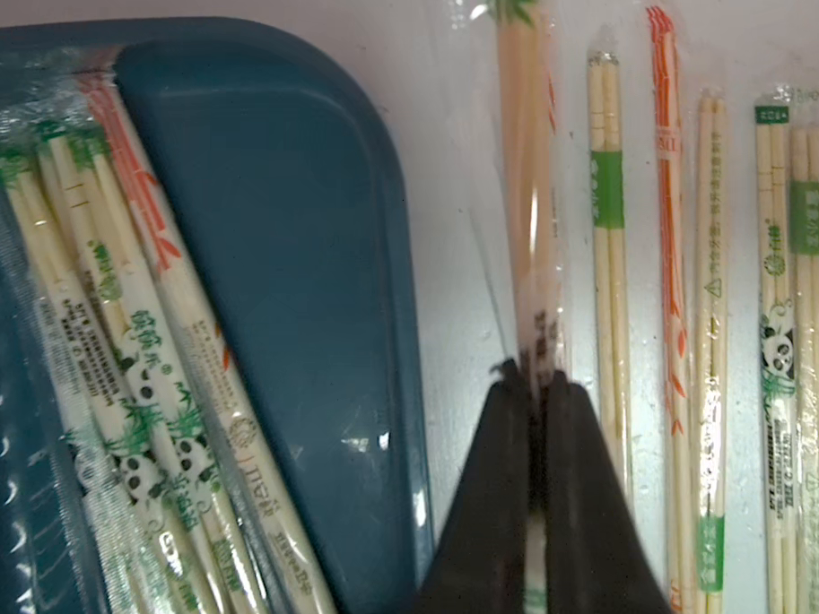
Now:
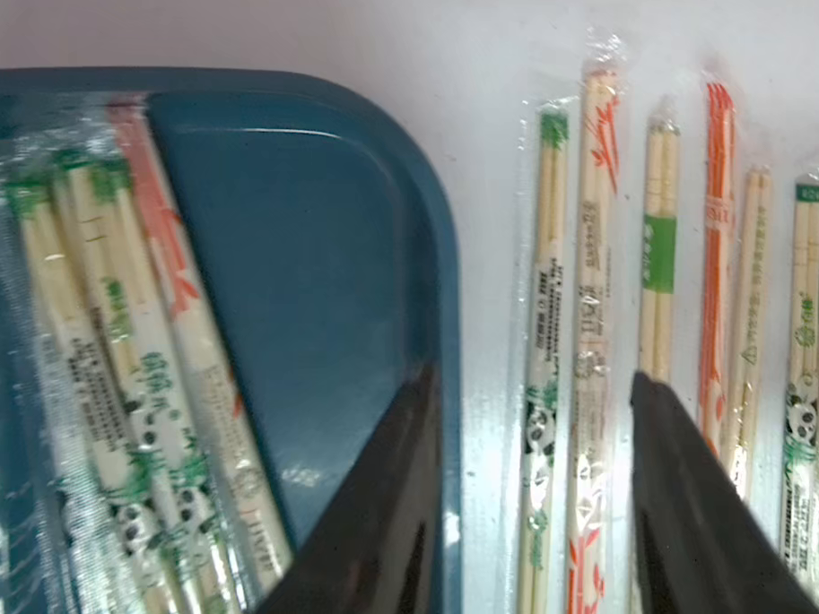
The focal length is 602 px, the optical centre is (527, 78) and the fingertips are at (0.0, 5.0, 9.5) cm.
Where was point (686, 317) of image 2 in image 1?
[643, 253]
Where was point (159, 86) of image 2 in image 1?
[116, 41]
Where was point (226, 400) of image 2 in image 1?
[215, 353]
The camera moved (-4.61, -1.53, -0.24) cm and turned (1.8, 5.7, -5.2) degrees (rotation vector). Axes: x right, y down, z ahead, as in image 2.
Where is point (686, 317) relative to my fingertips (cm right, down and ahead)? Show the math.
In image 1: (643, 253)
Lens distortion: small
With the camera's turn undone = (643, 253) rotated by (-1.8, -5.7, 5.2) degrees = (566, 278)
Shift in x = 566 - 686 = -120 px
Pixels from centre = 566 - 527 = 39 px
Depth = (focal length × move right - pixels from centre × move ahead) / shift = (602 × (-4.61) - 39 × (-0.24)) / (-120) = (-2775.22 - (-9.36)) / (-120) = -2765.86 / (-120) = 23.0 cm
Right of the camera ≈ 6.1 cm
Down from the camera ≈ 8.6 cm
From the fingertips = (right, down, depth) - fingertips = (6.1, 8.6, 23.0) - (0.0, 5.0, 9.5) = (6.1, 3.6, 13.5) cm
Between the fingers? no
